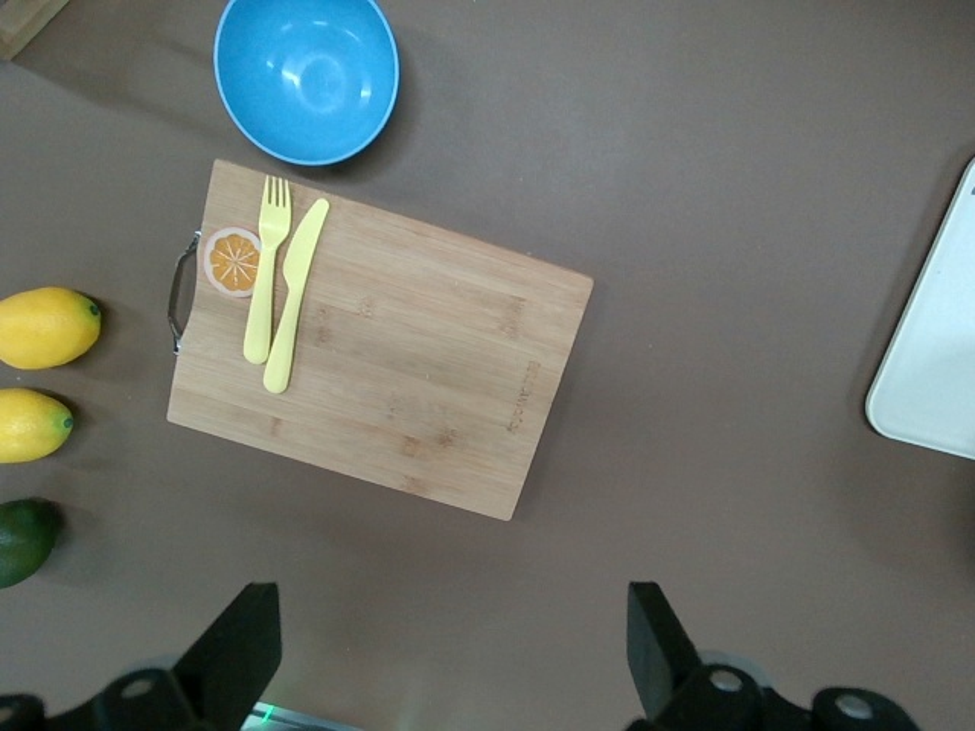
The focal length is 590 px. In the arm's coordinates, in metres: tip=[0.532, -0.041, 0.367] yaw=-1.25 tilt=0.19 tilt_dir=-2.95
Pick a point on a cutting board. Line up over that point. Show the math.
Cutting board: pixel (437, 334)
Where the gripper would land: (489, 330)
Error right in the picture ≈ -0.045 m
Error up in the picture ≈ -0.002 m
Picture right, in the arm's axes = (cos(yaw), sin(yaw)) = (cos(-1.25), sin(-1.25)) = (0.315, -0.949)
Picture up, in the arm's axes = (-sin(yaw), cos(yaw)) = (0.949, 0.315)
Move = error right · picture right + error up · picture up = -0.045 · (0.315, -0.949) + (-0.002) · (0.949, 0.315) = (-0.016, 0.042) m
Goal = tip + move = (0.532, -0.041) + (-0.016, 0.042) = (0.516, 0.001) m
Distance to move = √((-0.016)² + 0.042²) = 0.045 m
Lined up already (within 0.02 m)? 0.045 ≥ 0.02, so no
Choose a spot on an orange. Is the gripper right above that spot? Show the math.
Orange: pixel (232, 252)
Where the gripper would land: (489, 330)
Error right in the picture ≈ -0.215 m
Error up in the picture ≈ 0.073 m
Picture right, in the arm's axes = (cos(yaw), sin(yaw)) = (cos(-1.25), sin(-1.25)) = (0.315, -0.949)
Picture up, in the arm's axes = (-sin(yaw), cos(yaw)) = (0.949, 0.315)
Move = error right · picture right + error up · picture up = -0.215 · (0.315, -0.949) + 0.073 · (0.949, 0.315) = (0.002, 0.227) m
Goal = tip + move = (0.532, -0.041) + (0.002, 0.227) = (0.534, 0.186) m
Distance to move = √(0.002² + 0.227²) = 0.227 m
Lined up (within 0.02 m)? 0.227 ≥ 0.02, so no
